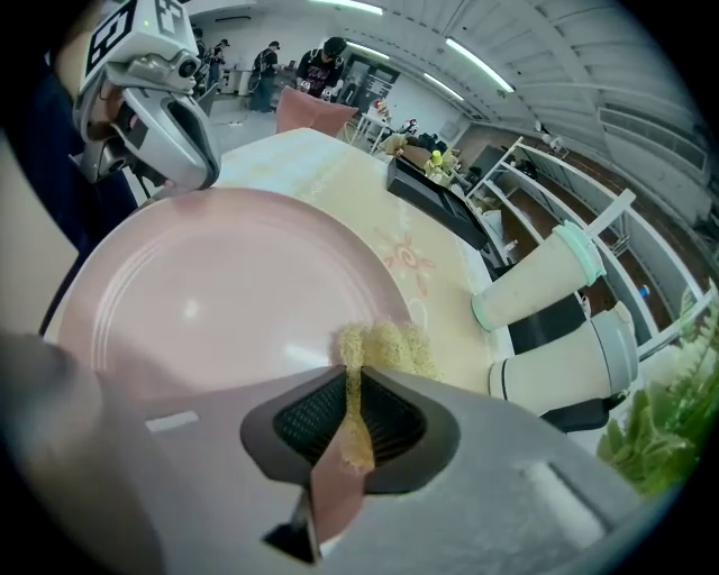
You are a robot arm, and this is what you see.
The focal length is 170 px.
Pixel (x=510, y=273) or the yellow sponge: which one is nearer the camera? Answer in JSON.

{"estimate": "yellow sponge"}

